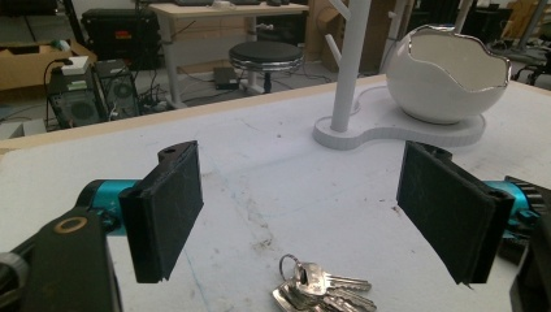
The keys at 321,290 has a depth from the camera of 16.8 cm.
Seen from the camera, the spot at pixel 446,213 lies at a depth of 7.6 cm.
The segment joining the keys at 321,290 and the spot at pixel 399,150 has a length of 21.1 cm.
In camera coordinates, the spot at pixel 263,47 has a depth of 118.5 cm.
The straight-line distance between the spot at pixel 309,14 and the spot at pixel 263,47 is 161.2 cm.
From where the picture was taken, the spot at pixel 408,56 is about 32.2 cm away.
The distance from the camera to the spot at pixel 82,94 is 116.6 cm.
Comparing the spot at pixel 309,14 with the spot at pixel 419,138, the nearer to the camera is the spot at pixel 419,138.
